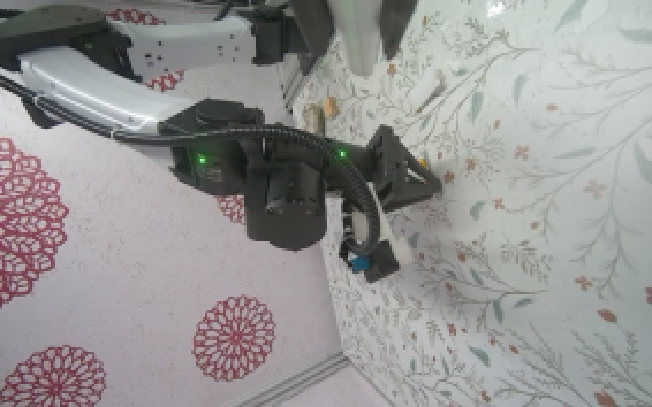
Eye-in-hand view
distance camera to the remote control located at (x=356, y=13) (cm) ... 7.0
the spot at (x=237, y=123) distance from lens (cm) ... 26.2
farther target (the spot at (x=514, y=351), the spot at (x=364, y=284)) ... spot at (x=364, y=284)
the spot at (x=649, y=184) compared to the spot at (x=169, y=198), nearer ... spot at (x=649, y=184)
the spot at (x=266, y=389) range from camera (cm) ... 80.4
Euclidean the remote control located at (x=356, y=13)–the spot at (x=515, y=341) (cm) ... 34.9
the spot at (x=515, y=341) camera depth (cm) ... 28.9
